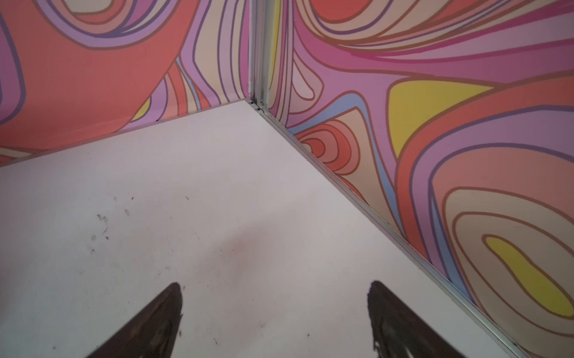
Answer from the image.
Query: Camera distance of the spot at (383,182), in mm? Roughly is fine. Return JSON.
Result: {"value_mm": 333}
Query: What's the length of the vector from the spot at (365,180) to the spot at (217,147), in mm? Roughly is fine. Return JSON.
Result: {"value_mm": 274}
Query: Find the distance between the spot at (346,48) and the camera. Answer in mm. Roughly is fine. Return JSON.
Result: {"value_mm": 304}
